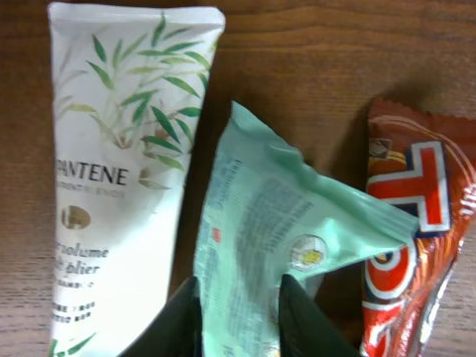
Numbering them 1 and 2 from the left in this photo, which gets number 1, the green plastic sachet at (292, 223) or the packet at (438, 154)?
the green plastic sachet
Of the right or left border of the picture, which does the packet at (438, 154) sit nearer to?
right
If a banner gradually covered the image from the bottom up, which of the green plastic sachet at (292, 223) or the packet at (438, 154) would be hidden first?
the green plastic sachet
